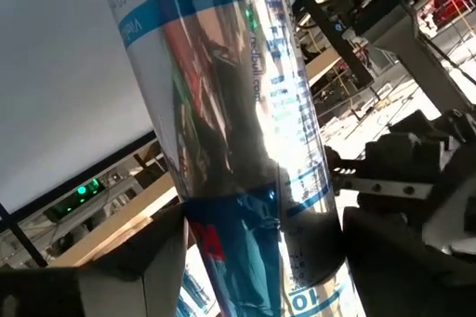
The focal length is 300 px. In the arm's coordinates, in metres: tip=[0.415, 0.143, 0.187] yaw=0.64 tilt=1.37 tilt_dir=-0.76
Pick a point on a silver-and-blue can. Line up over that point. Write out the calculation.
Silver-and-blue can: pixel (214, 52)
Spot straight below the gripper: above the image
Offset right in the image ~ 0.022 m
Offset up in the image ~ 0.027 m (as if seen from straight overhead; perspective puts the point's pixel below the landing spot)
Image right, in the arm's axes = (cos(yaw), sin(yaw)) = (cos(0.64), sin(0.64)) = (0.802, 0.597)
Image up, in the arm's axes = (-sin(yaw), cos(yaw)) = (-0.597, 0.802)
Move = offset right * image right + offset up * image up = 0.022 * (0.802, 0.597) + 0.027 * (-0.597, 0.802) = (0.002, 0.035) m
Goal = tip + move = (0.415, 0.143) + (0.002, 0.035) = (0.417, 0.178) m
Length of the move = sqrt(0.002**2 + 0.035**2) = 0.035 m
Already lined up (within 0.02 m)? 0.035 >= 0.02, so no
